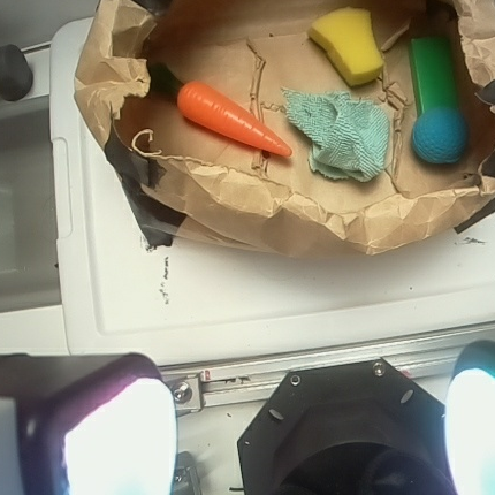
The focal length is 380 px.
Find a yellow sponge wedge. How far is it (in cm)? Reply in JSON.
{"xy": [349, 44], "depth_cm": 27.6}
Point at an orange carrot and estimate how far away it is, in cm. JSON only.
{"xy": [230, 116], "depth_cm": 27.8}
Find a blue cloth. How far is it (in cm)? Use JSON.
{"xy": [344, 134], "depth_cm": 26.1}
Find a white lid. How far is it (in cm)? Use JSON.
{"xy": [294, 289], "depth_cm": 29.2}
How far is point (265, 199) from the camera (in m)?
0.188
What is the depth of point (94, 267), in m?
0.295
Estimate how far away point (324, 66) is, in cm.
30.2
